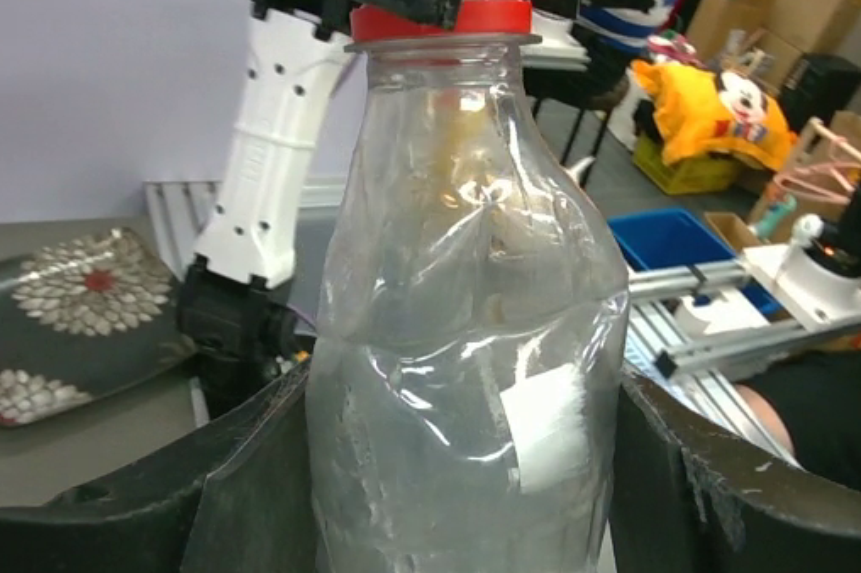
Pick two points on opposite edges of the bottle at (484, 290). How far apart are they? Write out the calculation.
Actual size ≈ 5.2 cm
Endpoints: (324, 276), (626, 303)
Size in pixels = √((626 - 324)² + (303 - 276)²) = 303 px
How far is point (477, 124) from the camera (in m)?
0.106
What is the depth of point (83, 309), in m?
0.621
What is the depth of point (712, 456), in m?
0.087
